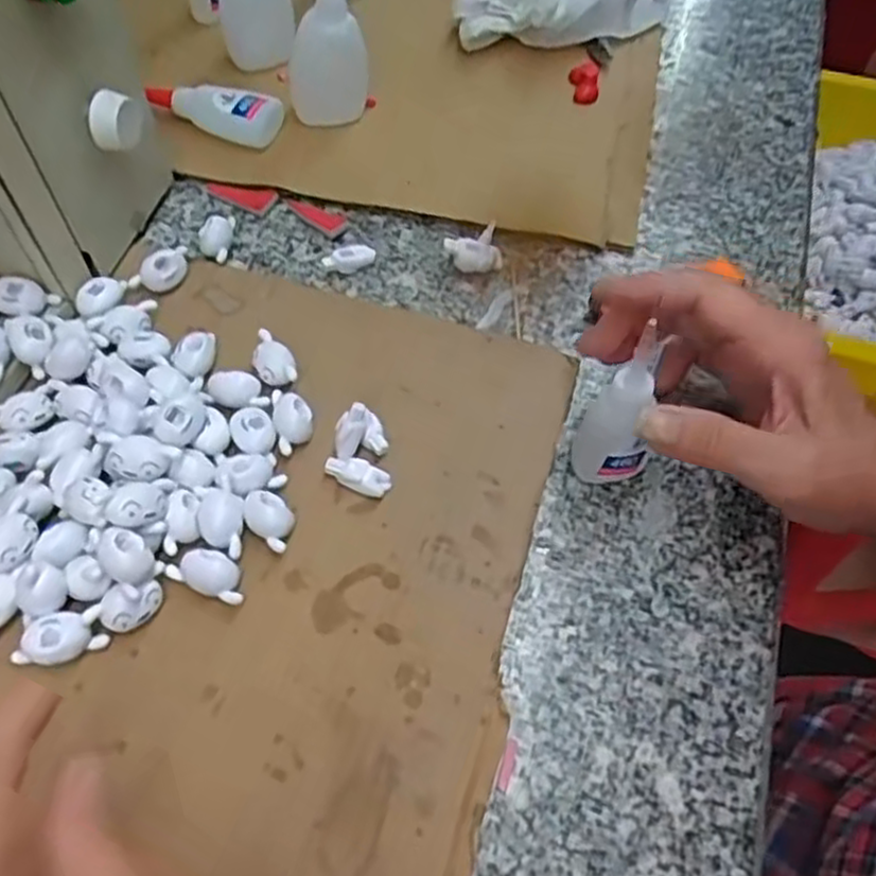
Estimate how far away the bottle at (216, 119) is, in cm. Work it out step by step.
Edges: (145, 94), (281, 126)
True span ≈ 8.3 cm
Span in pixels = √((281 - 145)² + (126 - 94)²) = 140 px
Focal length ≈ 770 px
Distance from the camera = focal length · true span / span in pixels = 770 · 8.3 / 140 = 45.7 cm
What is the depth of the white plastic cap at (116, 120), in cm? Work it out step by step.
Edges: (114, 90), (114, 151)
True span ≈ 2.9 cm
Span in pixels = 151 - 90 = 61 px
Distance from the camera = focal length · true span / span in pixels = 770 · 2.9 / 61 = 36.6 cm
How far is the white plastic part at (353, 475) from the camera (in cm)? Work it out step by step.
Edges: (326, 459), (389, 490)
True span ≈ 3.1 cm
Span in pixels = √((389 - 326)² + (490 - 459)²) = 70 px
Distance from the camera = focal length · true span / span in pixels = 770 · 3.1 / 70 = 34.1 cm
